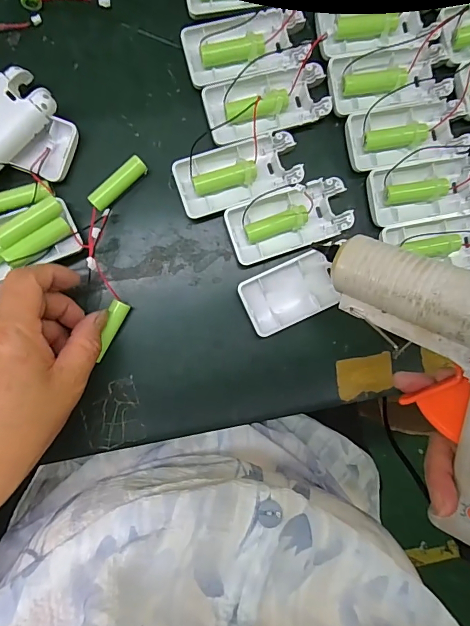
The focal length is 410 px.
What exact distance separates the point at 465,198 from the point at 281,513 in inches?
10.84

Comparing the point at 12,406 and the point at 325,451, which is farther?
the point at 325,451

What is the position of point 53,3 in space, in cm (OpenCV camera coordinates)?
(-13.8, -23.6, 31.0)

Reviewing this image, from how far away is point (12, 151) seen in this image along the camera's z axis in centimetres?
29.5

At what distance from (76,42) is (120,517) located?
0.34 m

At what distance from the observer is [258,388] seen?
1.068 ft

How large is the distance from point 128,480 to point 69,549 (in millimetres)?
59

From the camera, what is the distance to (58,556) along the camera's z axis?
199 mm

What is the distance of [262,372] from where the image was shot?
1.073ft

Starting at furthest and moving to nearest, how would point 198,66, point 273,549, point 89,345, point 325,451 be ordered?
point 325,451, point 198,66, point 89,345, point 273,549

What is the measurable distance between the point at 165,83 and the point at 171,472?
289 millimetres

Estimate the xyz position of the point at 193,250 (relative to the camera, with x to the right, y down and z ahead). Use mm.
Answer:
(-33, -49, 321)

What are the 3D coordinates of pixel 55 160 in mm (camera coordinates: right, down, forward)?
(-136, -116, 308)

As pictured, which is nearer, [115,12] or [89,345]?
[89,345]

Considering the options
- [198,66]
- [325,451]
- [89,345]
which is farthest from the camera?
[325,451]

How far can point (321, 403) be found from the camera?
32.7 centimetres

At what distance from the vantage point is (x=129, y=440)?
31.8cm

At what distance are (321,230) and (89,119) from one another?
19.9cm

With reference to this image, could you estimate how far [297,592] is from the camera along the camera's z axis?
210mm

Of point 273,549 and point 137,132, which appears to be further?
point 137,132

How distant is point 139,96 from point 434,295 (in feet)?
0.85

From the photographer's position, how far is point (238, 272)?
32.3cm

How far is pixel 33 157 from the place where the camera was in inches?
11.96
